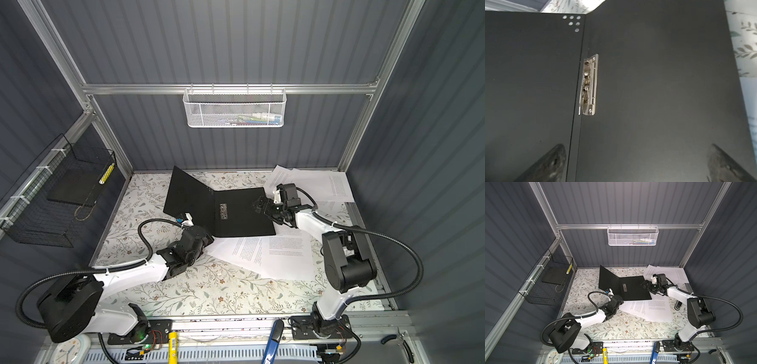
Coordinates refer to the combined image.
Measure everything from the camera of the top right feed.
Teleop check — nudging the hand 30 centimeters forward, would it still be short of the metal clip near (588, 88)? no
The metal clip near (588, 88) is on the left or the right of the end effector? left
